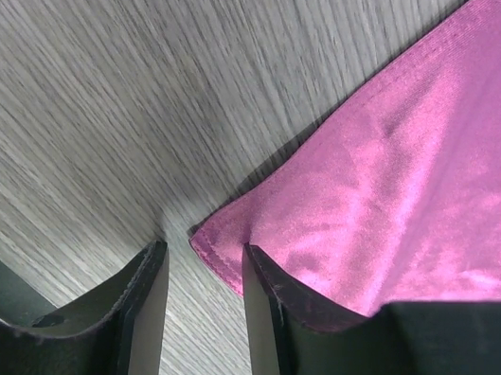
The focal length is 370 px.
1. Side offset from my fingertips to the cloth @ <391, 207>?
Right: 8.3 cm
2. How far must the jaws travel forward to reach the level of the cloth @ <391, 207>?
2.2 cm
